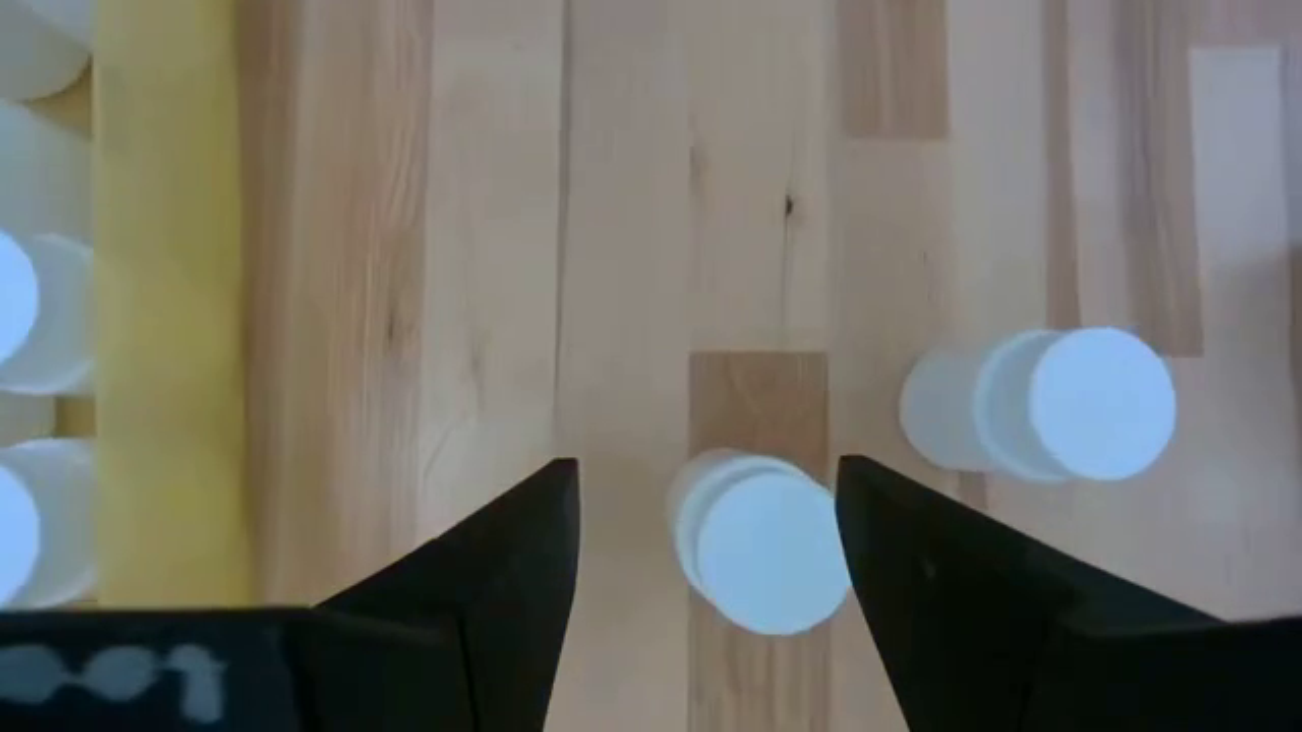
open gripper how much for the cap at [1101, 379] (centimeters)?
Roughly 3.4 cm.
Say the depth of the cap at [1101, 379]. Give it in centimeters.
Around 14.8 cm.
